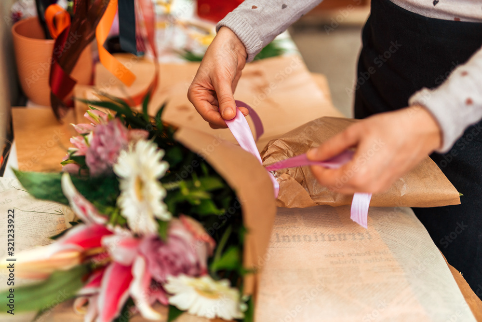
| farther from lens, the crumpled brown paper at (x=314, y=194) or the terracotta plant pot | The terracotta plant pot |
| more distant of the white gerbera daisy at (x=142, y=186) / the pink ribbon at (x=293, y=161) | The pink ribbon |
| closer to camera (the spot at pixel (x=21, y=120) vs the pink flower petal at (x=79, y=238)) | The pink flower petal at (x=79, y=238) |
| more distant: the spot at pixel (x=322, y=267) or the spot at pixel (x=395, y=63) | The spot at pixel (x=395, y=63) |
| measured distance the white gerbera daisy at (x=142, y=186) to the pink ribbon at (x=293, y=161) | 0.186 meters |
